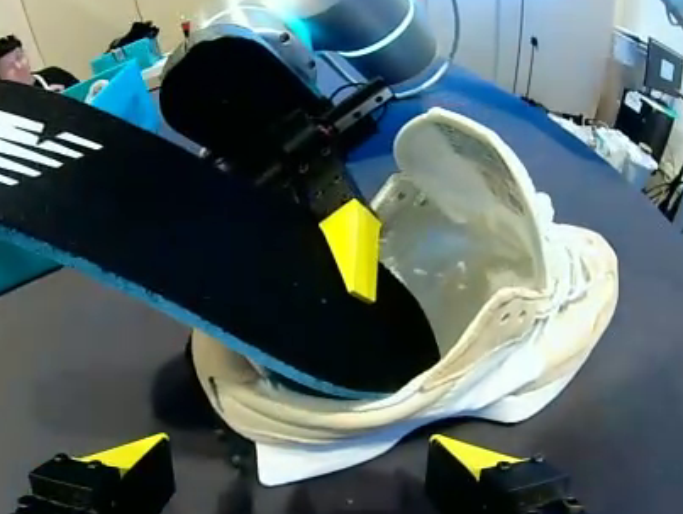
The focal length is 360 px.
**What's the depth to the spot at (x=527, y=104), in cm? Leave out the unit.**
54.4

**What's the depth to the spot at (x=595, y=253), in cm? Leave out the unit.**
19.9

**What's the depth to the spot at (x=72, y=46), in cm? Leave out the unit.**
156.0

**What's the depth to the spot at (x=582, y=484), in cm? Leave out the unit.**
15.1

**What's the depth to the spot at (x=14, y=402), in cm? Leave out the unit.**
19.5

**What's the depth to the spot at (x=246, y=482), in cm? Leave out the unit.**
16.9

